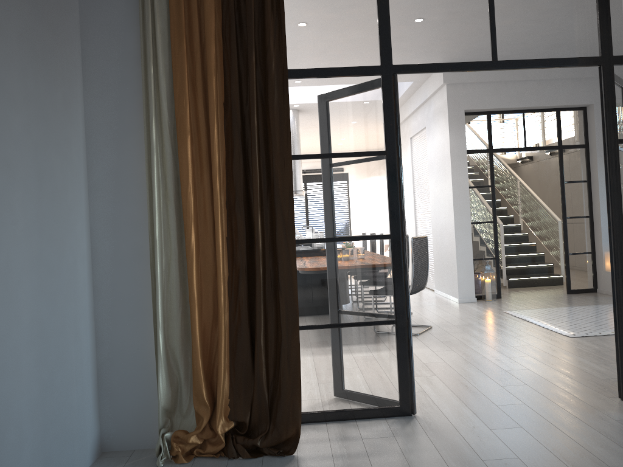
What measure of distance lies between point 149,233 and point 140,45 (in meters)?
1.06

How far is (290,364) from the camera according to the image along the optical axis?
9.26 ft

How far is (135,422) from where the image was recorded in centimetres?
300

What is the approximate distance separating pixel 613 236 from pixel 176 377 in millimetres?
2760

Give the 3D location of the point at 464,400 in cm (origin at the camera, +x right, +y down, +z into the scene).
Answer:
(100, 118, 351)

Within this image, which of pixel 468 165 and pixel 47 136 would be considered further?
pixel 468 165

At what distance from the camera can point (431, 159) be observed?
8.57 meters

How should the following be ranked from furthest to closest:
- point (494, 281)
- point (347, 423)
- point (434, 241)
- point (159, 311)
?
point (434, 241) > point (494, 281) > point (347, 423) > point (159, 311)

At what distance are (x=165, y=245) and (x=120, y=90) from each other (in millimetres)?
914

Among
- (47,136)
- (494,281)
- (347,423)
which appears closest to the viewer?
(47,136)

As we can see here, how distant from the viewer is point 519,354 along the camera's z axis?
458cm

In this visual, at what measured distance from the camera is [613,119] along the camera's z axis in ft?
11.0

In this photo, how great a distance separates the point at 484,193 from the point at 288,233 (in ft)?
18.3

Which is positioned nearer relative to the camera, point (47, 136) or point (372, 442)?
point (47, 136)

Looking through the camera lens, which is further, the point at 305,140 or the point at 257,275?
the point at 305,140

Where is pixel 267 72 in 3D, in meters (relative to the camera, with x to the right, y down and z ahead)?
(-0.24, -0.80, 2.93)

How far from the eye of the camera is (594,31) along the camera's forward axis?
338 cm

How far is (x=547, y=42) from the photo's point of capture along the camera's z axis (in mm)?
3366

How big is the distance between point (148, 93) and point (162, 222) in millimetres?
726

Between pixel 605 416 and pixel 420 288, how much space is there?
111 inches

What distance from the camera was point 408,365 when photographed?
3.29 m

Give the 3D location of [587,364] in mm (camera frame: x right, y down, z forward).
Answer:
(2138, 1126, 4180)

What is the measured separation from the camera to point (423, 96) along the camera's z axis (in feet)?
28.2
